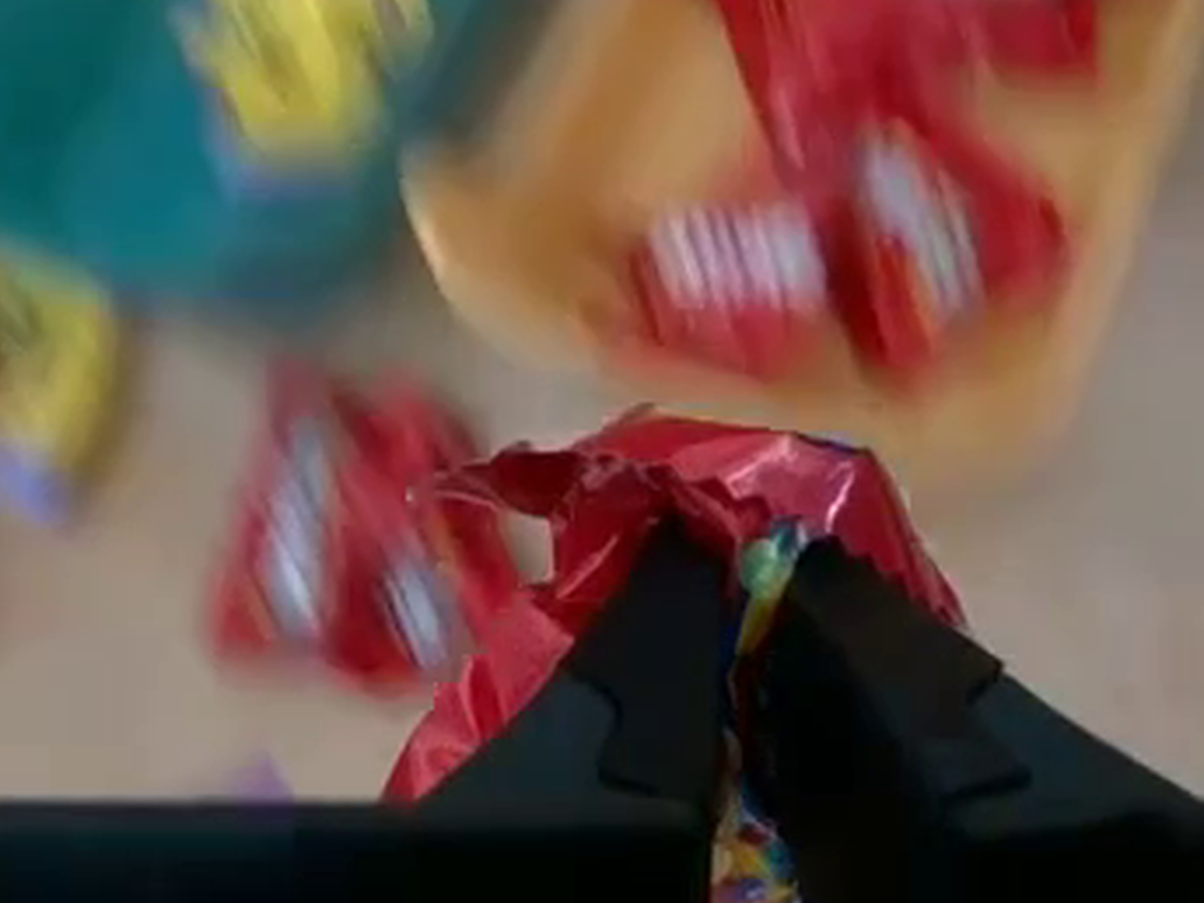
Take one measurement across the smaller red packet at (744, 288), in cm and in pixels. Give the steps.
Real size ≈ 4.8 cm
Endpoints: (637, 299), (828, 281)
Size in the image = √((828 − 637)² + (299 − 281)²) = 192 px
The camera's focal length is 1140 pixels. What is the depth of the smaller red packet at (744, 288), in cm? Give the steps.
Depth = focal length × real size ÷ size in the image = 1140 × 4.8 ÷ 192 = 28.5 cm
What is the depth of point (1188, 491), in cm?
27.0
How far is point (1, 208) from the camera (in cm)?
33.6
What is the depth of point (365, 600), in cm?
29.0
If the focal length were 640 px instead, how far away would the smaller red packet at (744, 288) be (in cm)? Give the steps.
Depth = focal length × real size ÷ size in the image = 640 × 4.8 ÷ 192 = 16.0 cm
